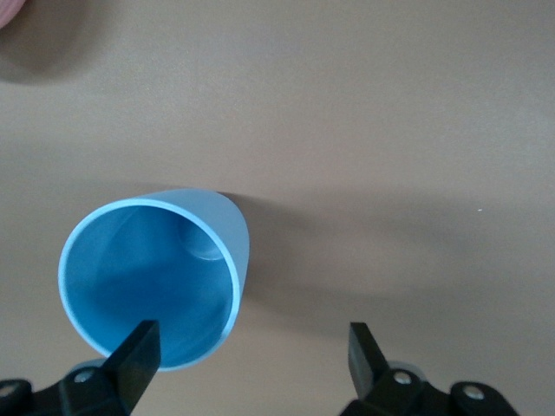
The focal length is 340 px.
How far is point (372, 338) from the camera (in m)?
0.132
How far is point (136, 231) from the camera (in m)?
0.196
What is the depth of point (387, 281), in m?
0.247
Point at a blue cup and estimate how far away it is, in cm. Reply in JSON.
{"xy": [162, 256], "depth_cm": 22.7}
